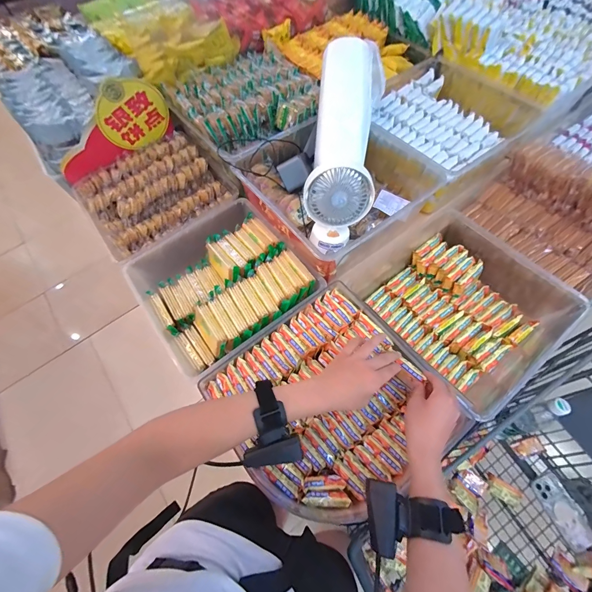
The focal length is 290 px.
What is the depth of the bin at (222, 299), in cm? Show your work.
Edges: (154, 323), (284, 243)
True size ≈ 30.5 cm
Size in pixels = √((284 − 154)² + (323 − 243)²) = 153 px
Depth = focal length × true size ÷ size in pixels = 290 × 30.5 ÷ 153 = 57.8 cm
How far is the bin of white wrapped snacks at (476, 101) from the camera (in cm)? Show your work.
Edges: (420, 212), (541, 109)
True size ≈ 36.6 cm
Size in pixels = √((541 − 420)² + (212 − 109)²) = 159 px
Depth = focal length × true size ÷ size in pixels = 290 × 36.6 ÷ 159 = 66.8 cm
